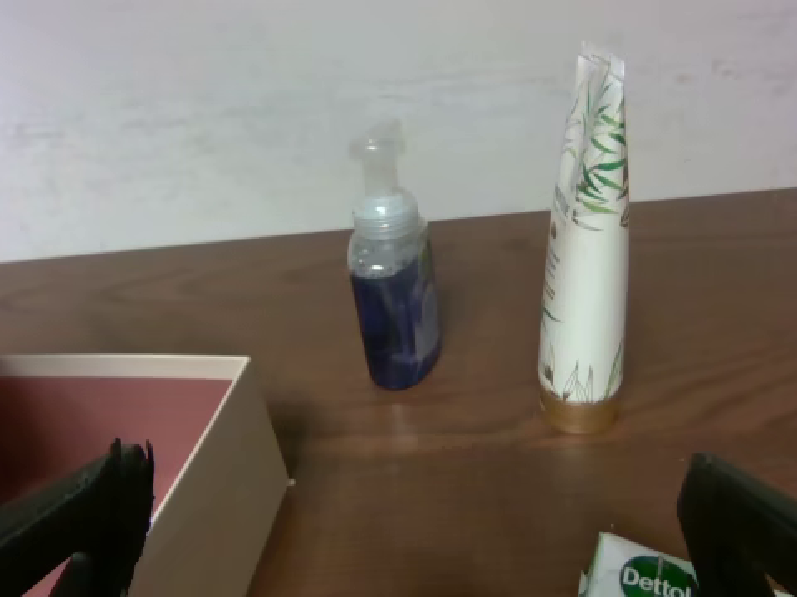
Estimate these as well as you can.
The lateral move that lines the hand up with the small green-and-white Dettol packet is 89 mm to the right.
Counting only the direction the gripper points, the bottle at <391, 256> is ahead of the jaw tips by 235 mm.
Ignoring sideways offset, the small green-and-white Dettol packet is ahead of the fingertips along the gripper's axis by 79 mm.
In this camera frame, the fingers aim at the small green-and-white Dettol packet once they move down.
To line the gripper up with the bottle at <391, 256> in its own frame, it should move 15 mm to the left and 42 mm down.
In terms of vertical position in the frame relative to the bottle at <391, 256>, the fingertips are further down.
